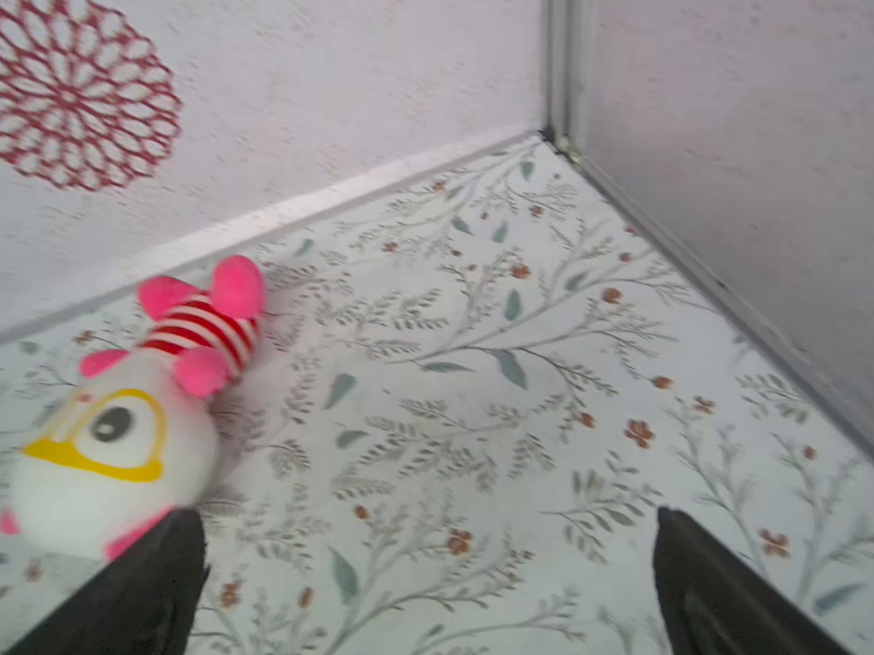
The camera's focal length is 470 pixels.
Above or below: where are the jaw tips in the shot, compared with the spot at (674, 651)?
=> The jaw tips appear above the spot at (674, 651) in the shot.
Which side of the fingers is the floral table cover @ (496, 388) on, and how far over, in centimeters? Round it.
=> About 5cm to the right.
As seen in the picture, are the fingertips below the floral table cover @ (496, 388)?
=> Yes.
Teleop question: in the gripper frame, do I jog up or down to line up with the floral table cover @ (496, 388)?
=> You'd move down.
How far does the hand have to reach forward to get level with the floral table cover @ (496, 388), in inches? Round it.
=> Approx. 8in.
